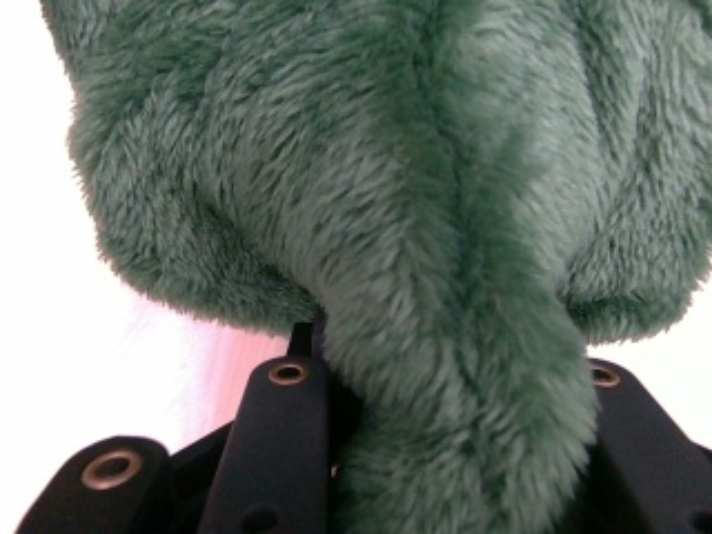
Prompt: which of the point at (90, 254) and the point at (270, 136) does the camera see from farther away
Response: That's the point at (90, 254).

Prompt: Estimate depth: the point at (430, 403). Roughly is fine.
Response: 0.07 m from the camera.

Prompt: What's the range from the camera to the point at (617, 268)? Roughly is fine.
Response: 0.09 m or so.

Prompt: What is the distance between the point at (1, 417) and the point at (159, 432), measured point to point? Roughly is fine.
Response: Straight line: 0.06 m.

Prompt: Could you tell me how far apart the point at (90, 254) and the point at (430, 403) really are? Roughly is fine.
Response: I'd say 0.19 m.

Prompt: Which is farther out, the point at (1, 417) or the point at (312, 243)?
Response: The point at (1, 417).

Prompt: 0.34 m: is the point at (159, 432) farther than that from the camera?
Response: no

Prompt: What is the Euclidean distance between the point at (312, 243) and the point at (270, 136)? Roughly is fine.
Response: That's roughly 0.02 m.

